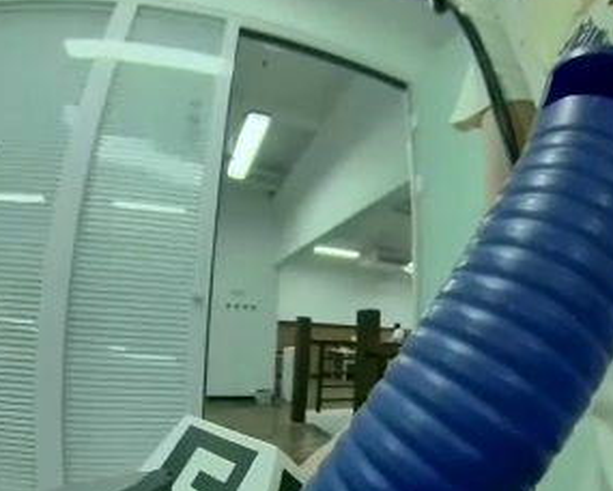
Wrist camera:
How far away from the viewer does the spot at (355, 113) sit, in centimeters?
Depth: 333.0 centimeters.
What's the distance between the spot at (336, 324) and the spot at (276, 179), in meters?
Just about 2.558 meters.
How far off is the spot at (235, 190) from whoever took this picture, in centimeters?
Depth: 545.7 centimeters.
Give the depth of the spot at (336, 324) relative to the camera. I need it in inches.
Roughly 206.3 inches.
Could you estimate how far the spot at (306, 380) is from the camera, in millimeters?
3710 millimeters, roughly.
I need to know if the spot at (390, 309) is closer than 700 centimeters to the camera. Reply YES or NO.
YES
